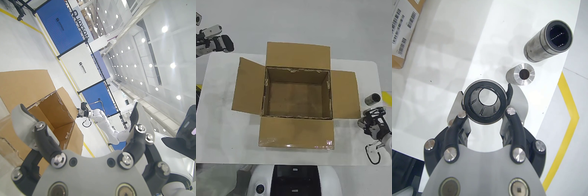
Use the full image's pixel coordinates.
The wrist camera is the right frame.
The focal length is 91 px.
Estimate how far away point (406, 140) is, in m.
0.195
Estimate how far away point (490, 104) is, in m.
0.202
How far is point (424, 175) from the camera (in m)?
0.410
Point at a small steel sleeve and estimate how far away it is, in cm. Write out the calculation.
Position in the image: (520, 76)
Edges: (515, 65), (525, 85)
Apparent span = √((525 − 515)² + (85 − 65)²) = 22 px
Physical span ≈ 3.6 cm
Distance = focal length × physical span ÷ apparent span = 91 × 3.6 ÷ 22 = 14.9 cm
